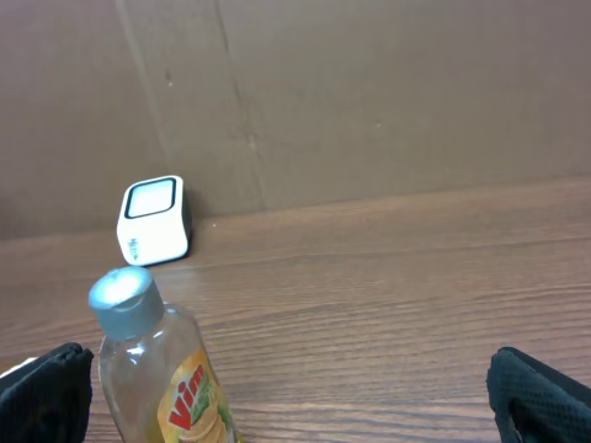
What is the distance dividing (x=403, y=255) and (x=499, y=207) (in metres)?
0.165

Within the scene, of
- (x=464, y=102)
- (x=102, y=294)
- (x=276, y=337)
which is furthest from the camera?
(x=464, y=102)

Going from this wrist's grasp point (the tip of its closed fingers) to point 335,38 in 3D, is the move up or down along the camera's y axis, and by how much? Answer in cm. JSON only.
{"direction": "up", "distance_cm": 27.5}

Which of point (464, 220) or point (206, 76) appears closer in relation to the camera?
point (464, 220)

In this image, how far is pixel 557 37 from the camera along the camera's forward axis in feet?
1.571

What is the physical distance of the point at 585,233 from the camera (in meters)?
0.437

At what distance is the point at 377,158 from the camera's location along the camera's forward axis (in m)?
0.587

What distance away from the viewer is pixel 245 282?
1.566 feet

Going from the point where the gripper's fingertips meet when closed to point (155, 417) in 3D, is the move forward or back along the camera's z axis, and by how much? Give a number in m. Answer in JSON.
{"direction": "forward", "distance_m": 0.108}

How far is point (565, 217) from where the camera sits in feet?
1.553

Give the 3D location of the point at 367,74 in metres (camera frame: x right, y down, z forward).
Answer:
(0.097, -0.198, 0.536)

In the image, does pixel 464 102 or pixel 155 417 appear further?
pixel 464 102

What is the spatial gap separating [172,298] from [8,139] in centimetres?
46.8

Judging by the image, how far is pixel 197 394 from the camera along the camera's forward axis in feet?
0.715

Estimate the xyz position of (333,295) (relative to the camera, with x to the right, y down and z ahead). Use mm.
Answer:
(40, 78, 421)

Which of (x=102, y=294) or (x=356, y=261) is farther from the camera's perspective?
(x=356, y=261)

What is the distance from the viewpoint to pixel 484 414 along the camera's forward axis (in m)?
0.271

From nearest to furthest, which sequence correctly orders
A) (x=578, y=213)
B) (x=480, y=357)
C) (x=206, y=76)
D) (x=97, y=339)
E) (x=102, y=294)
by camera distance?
1. (x=102, y=294)
2. (x=480, y=357)
3. (x=97, y=339)
4. (x=578, y=213)
5. (x=206, y=76)

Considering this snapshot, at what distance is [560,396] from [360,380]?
0.264m

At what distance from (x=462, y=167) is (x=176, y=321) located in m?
0.490

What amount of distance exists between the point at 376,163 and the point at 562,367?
1.198 feet

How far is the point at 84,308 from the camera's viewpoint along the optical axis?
489mm

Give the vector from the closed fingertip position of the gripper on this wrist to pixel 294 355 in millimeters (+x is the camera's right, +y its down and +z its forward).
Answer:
(-1, 84, 261)

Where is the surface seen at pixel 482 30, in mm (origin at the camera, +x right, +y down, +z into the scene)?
(232, -238, 489)

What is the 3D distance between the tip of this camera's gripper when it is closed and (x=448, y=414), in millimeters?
233

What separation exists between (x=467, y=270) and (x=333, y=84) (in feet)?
0.993

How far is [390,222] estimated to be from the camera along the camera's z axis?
0.546 meters
